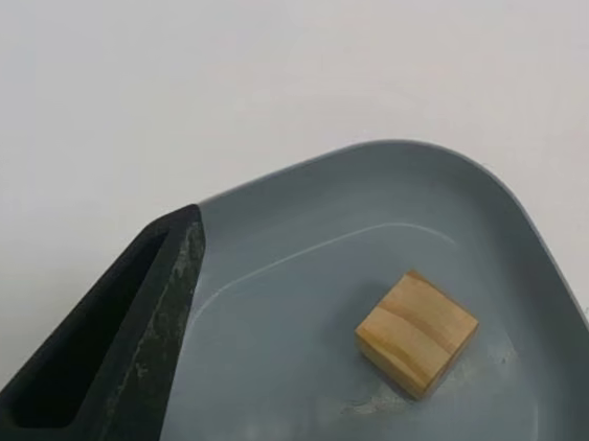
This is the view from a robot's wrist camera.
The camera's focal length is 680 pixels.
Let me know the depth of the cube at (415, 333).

Looks like 0.190 metres.

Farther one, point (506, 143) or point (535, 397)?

Point (506, 143) is farther.

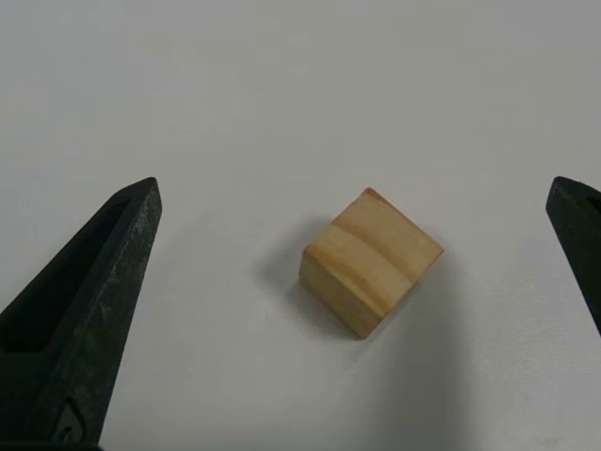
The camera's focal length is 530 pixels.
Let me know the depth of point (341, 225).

Looks like 0.132 metres.

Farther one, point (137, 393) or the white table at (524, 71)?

The white table at (524, 71) is farther.

